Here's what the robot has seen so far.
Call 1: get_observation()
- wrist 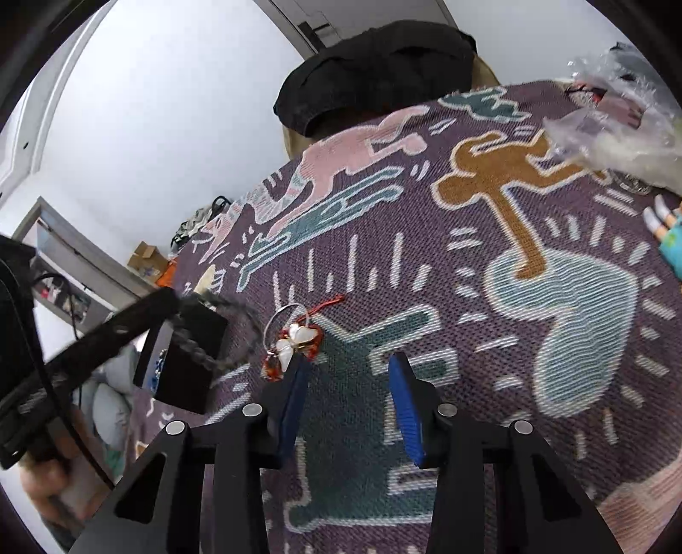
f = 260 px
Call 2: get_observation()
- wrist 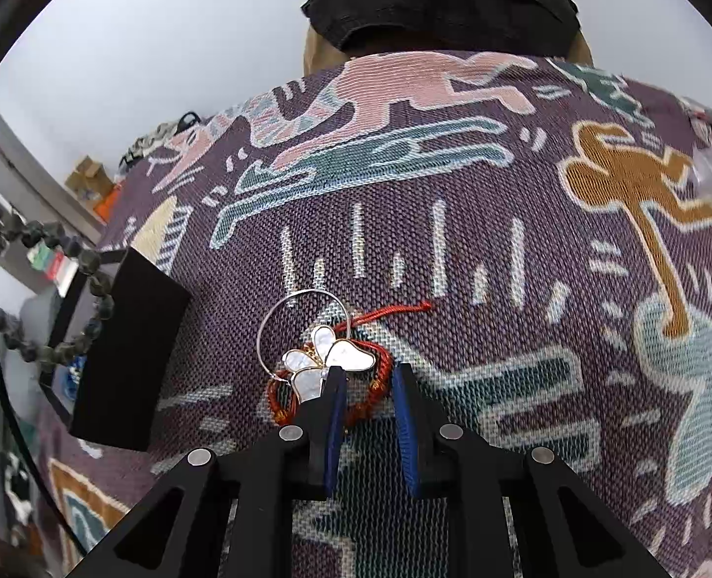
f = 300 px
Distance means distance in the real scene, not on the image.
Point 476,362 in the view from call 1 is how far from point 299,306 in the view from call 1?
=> Around 0.155 meters.
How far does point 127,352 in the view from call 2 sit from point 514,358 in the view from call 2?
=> Around 0.203 meters.
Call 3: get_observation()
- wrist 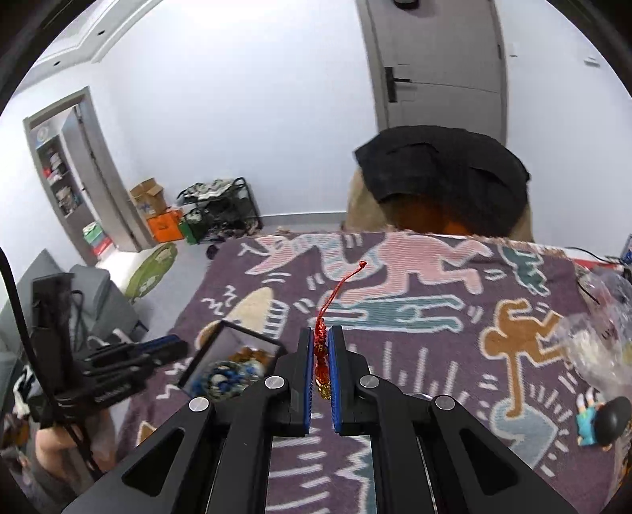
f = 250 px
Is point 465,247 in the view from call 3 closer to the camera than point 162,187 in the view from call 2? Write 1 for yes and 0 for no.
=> 0
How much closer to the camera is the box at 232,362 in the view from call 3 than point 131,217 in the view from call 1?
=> 1.474 meters.
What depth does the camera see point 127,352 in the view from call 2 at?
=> Around 0.137 meters.
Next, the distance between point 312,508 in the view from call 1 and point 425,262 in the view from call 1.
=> Around 0.190 meters.
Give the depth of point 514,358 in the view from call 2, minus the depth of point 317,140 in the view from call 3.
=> -1.407 meters.
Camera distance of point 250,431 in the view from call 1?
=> Around 0.068 meters.
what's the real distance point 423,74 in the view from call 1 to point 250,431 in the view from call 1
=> Around 0.587 meters.
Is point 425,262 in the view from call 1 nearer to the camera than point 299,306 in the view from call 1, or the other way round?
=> Point 425,262 in the view from call 1.
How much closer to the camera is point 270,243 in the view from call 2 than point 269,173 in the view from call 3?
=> 1.567 meters.
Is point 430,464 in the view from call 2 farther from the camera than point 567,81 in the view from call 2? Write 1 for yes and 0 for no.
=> 0
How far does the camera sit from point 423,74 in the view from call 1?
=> Around 0.390 meters.
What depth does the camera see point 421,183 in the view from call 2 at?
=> Around 0.178 meters.
